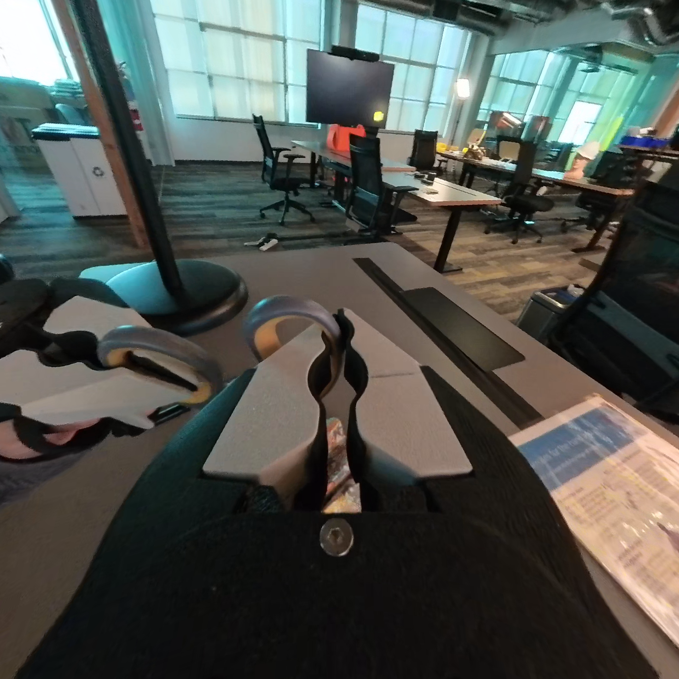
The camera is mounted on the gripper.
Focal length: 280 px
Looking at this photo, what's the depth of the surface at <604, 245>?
12.4 ft
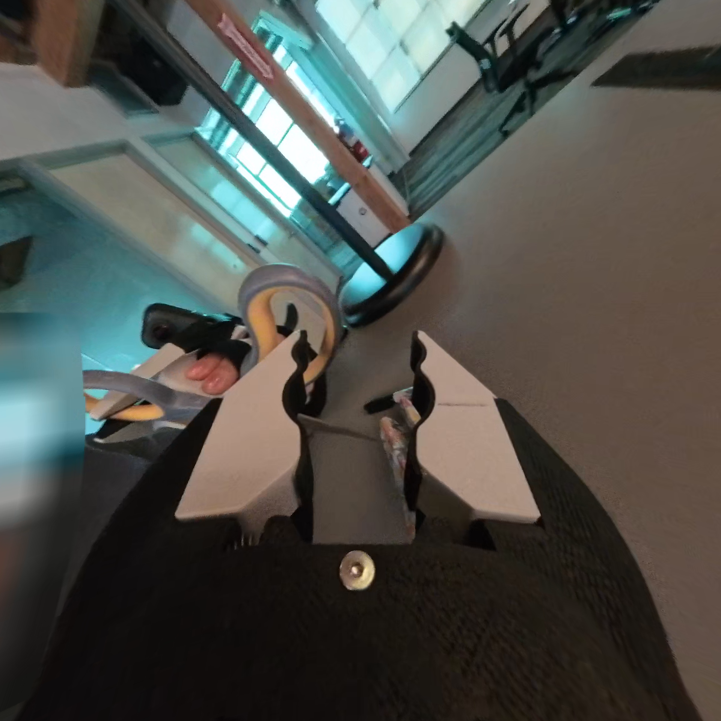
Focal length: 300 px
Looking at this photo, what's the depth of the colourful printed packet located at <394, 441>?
0.9 ft
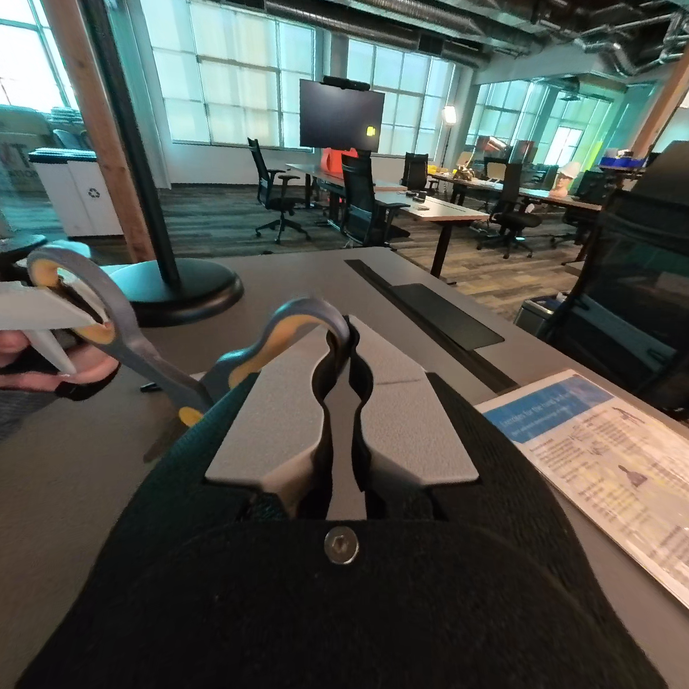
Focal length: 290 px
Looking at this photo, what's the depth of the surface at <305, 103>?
16.4 ft
